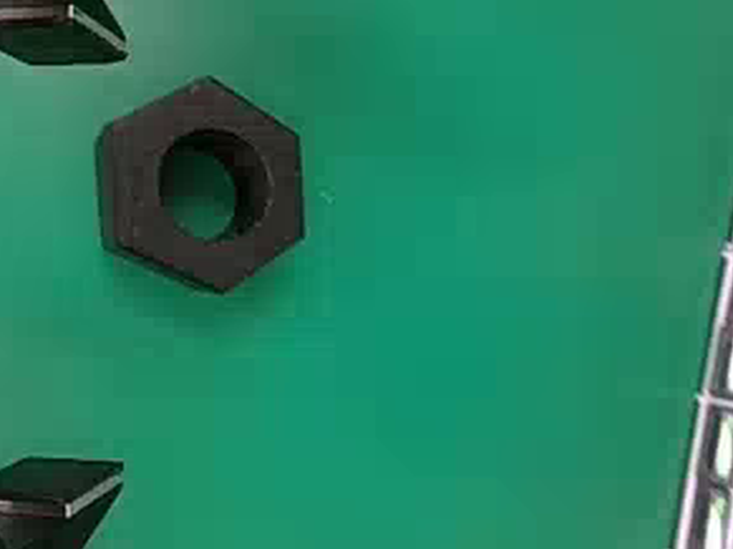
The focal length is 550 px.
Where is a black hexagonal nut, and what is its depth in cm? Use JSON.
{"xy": [205, 119], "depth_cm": 24.2}
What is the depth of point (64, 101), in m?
0.26
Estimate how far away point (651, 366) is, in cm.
52.3
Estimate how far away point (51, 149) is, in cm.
25.2
